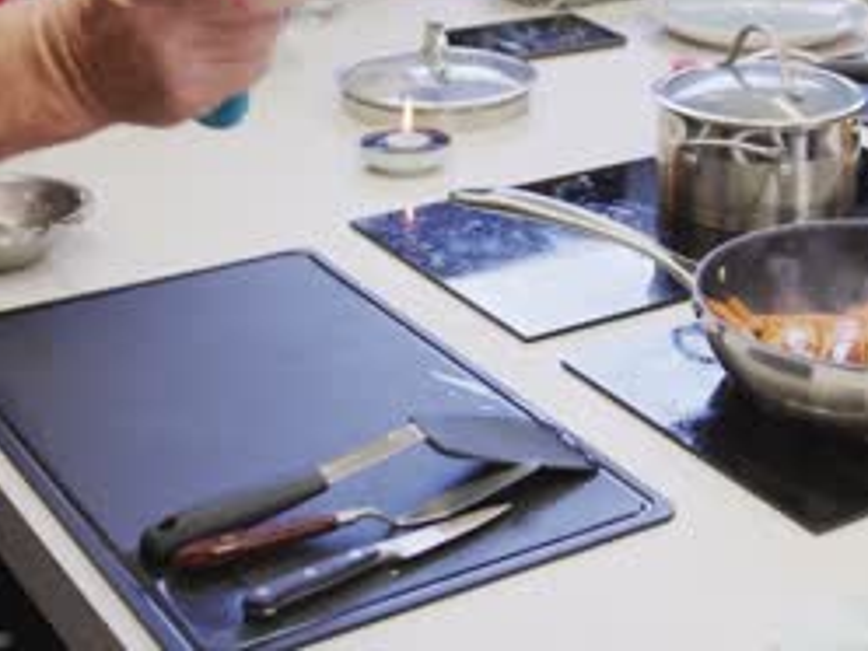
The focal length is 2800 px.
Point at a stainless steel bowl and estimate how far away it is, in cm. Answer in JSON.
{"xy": [1, 218], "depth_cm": 243.3}
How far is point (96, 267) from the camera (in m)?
2.375
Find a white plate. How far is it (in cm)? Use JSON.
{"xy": [761, 8], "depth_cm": 309.0}
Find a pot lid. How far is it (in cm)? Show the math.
Location: (761, 96)
Opposite edges: (656, 89), (862, 99)
Size in the image = √((862 − 656)² + (99 − 89)²) = 206 px
True size ≈ 18.3 cm
Depth = focal length × true size ÷ size in the image = 2800 × 18.3 ÷ 206 = 248.7 cm
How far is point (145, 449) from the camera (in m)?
2.074
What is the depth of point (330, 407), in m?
2.131
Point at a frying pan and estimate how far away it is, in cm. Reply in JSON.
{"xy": [859, 281], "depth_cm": 224.6}
